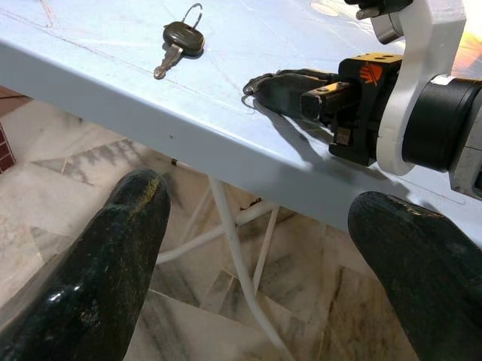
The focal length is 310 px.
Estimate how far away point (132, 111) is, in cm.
20.9
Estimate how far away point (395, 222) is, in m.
0.078
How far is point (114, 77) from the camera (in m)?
0.210
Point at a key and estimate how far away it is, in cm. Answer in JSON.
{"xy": [183, 39], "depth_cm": 24.8}
